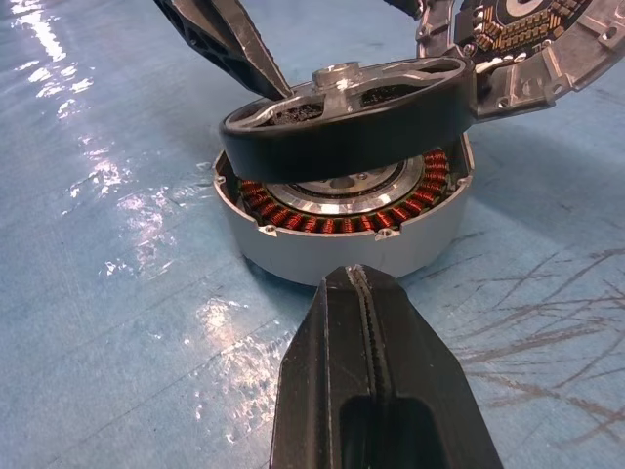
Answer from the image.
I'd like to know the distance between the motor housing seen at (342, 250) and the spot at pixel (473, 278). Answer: ~6 cm
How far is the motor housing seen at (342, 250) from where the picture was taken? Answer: ~11 cm
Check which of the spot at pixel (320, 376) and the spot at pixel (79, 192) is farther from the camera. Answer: the spot at pixel (79, 192)
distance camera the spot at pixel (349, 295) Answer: ~8 cm
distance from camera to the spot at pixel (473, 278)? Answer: ~14 cm
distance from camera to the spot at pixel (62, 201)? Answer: ~20 cm
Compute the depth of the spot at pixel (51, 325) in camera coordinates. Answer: ~14 cm
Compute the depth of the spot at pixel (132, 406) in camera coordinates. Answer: ~12 cm
